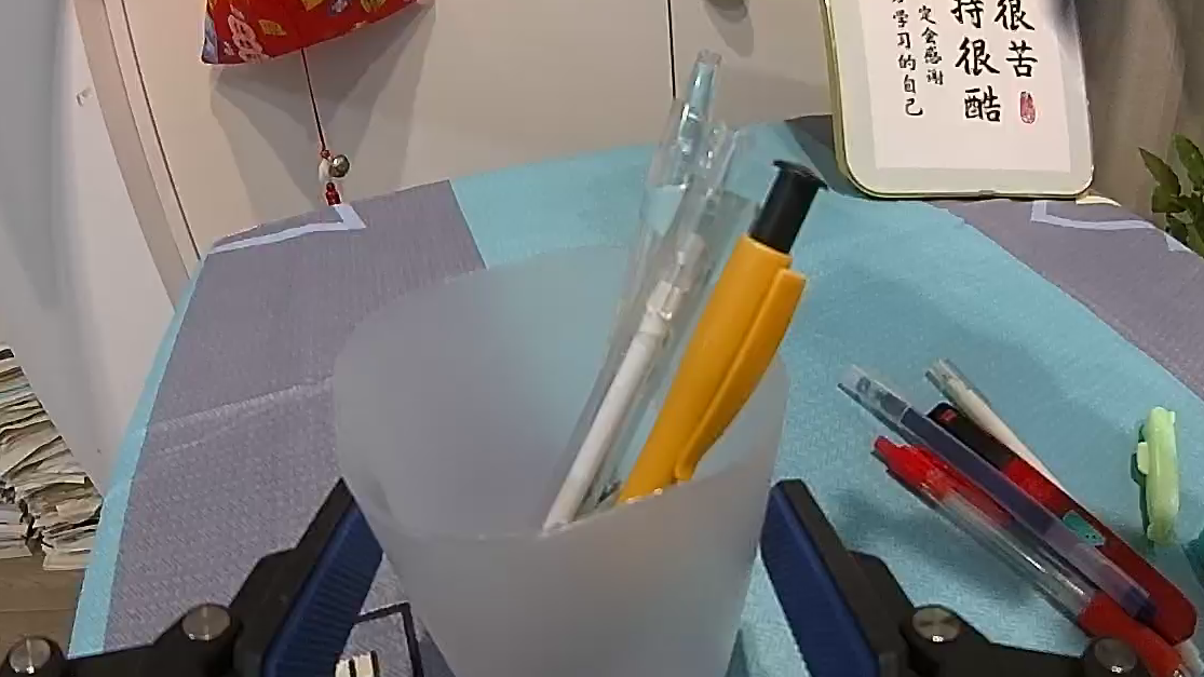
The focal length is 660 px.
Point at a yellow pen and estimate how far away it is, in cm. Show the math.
Position in the image: (753, 303)
Edges: (696, 326), (771, 362)
Apparent size = √((771 - 696)² + (362 - 326)²) = 83 px
Real size ≈ 1.3 cm
Depth = focal length · real size / apparent size = 660 · 1.3 / 83 = 10.3 cm
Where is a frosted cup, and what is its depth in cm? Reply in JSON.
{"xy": [585, 640], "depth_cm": 9.1}
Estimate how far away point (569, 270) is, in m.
0.123
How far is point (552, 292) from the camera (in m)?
0.125
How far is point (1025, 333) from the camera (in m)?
0.242
